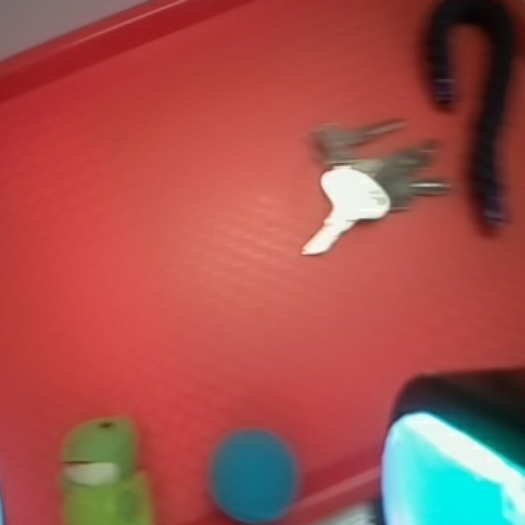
Question: If this photo were rotated 90 degrees clockwise, would the blue knitted ball be below or above the green animal?
Answer: Below.

Question: Suppose the lens faces north horizontally: is the green animal more to the west or east of the image centre?
Answer: West.

